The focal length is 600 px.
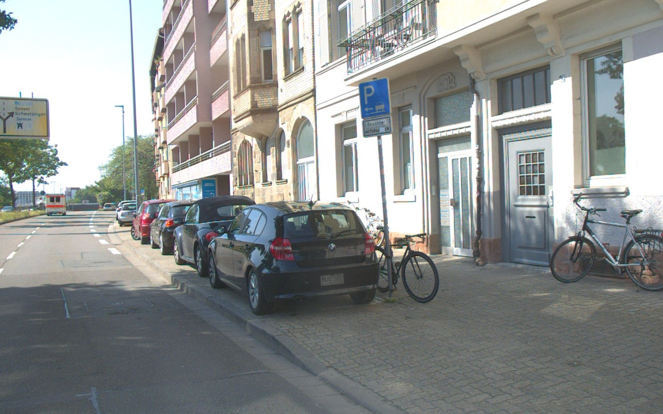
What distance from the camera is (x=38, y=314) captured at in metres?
8.69

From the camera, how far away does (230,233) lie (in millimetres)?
9460

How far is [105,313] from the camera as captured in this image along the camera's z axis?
874 cm

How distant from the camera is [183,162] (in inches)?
1775

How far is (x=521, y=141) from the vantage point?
35.6 feet

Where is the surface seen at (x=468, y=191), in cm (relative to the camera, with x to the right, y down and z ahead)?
(291, -31, 1259)

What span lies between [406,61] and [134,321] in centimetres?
736

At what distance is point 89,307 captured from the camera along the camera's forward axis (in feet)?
30.4

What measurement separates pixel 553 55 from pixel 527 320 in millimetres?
5007

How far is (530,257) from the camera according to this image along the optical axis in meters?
10.8

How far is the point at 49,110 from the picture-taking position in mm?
34819

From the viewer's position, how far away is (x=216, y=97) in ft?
108

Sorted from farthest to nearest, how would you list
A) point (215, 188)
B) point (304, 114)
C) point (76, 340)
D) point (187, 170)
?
point (187, 170) → point (215, 188) → point (304, 114) → point (76, 340)

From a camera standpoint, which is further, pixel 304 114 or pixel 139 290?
pixel 304 114

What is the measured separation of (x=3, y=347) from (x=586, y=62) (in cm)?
899

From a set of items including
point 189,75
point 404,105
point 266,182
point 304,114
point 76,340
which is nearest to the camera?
point 76,340

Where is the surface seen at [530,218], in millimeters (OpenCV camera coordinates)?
(3592, 192, 10690)

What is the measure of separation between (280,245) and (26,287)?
6.80m

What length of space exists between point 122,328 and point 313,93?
1217 centimetres

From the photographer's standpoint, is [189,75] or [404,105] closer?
[404,105]

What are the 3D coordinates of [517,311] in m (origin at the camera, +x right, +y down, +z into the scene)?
(2.23, 1.20, 7.14)

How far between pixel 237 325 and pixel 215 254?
2.71 m

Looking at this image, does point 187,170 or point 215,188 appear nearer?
point 215,188
